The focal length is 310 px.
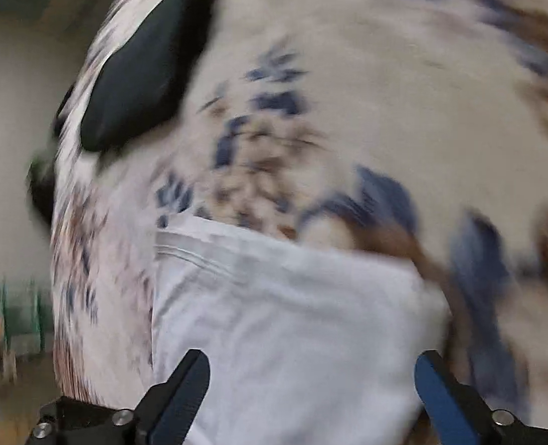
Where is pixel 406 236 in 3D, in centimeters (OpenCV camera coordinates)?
(6.2, 0.5, 13.9)

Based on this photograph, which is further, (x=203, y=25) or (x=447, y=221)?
(x=203, y=25)

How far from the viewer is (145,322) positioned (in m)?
0.28

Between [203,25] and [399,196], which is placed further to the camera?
[203,25]

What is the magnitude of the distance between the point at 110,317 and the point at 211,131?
25.6cm

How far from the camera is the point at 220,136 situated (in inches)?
9.25

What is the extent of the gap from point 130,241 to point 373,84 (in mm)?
273

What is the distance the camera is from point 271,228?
0.628 feet

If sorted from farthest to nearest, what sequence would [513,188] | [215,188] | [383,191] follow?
[215,188]
[383,191]
[513,188]

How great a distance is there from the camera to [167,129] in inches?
11.52

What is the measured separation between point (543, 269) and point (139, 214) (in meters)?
0.33

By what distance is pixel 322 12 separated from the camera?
0.19 m

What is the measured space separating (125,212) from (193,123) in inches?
5.34

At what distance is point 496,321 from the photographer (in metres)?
0.11

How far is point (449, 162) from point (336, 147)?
0.06m

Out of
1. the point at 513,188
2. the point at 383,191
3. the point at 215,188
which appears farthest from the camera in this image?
the point at 215,188

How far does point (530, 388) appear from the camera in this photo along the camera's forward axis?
8.7 cm

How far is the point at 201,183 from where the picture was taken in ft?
0.80

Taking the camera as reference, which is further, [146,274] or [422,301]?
[146,274]

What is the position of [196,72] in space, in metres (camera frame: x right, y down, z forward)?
(-0.078, -0.148, 0.277)

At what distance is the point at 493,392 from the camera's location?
0.10 m

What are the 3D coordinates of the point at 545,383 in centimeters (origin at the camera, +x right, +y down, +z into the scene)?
(11.5, 6.4, 8.3)

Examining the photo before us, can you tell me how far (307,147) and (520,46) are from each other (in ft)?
0.45
